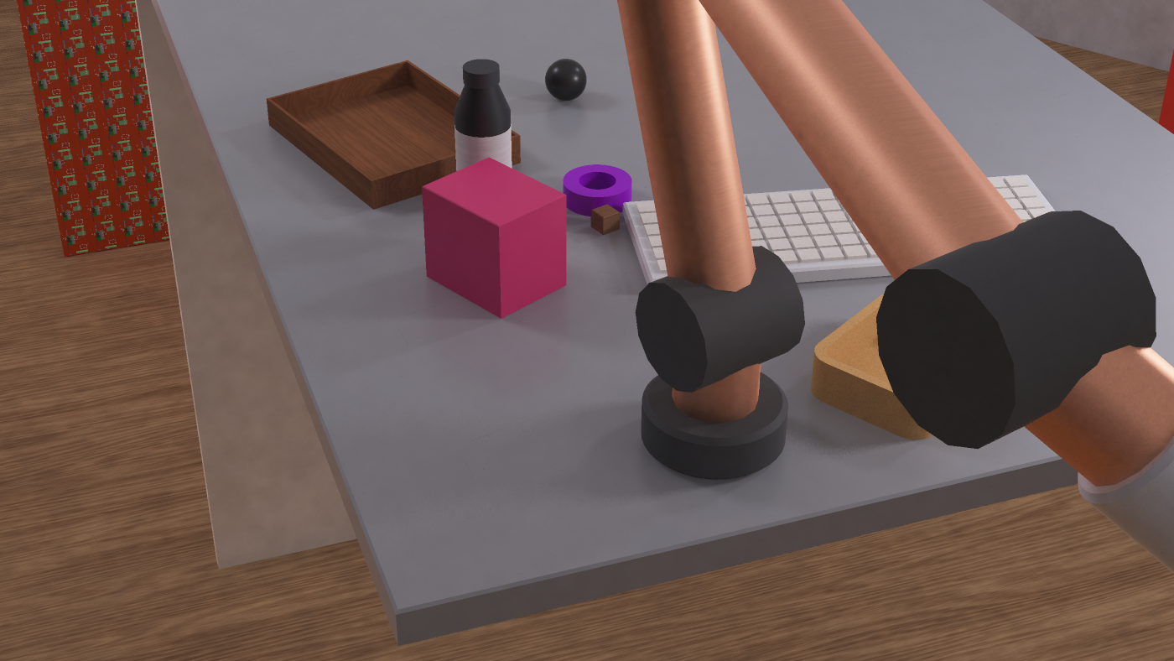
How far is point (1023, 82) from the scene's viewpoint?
1690 millimetres

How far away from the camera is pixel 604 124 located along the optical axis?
5.272ft

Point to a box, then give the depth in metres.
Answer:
(495, 236), 1.287 metres

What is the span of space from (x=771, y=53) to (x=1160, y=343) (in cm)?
59.7

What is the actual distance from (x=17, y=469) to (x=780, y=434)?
1.822m

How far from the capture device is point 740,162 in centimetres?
154.5

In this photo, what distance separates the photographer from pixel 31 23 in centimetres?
295.7

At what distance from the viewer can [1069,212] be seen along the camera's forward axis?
2.340 feet

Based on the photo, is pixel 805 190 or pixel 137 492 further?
pixel 137 492

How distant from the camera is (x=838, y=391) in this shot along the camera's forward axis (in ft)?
4.001

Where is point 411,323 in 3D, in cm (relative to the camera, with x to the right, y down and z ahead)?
(-13.5, -0.5, 131.8)

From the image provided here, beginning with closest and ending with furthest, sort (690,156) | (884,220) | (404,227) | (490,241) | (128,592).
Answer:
(884,220) < (690,156) < (490,241) < (404,227) < (128,592)

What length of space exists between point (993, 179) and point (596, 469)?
0.518m

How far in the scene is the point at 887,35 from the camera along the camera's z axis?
1.784 metres

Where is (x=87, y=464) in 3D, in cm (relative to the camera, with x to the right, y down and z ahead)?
(-77.8, 20.8, 268.2)

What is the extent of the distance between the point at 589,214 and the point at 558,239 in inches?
5.07

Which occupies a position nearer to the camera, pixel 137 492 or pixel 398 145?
pixel 398 145

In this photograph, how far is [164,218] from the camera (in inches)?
127.30

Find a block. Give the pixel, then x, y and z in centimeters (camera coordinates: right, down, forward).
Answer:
(605,219), at (1.5, -9.2, 142.5)
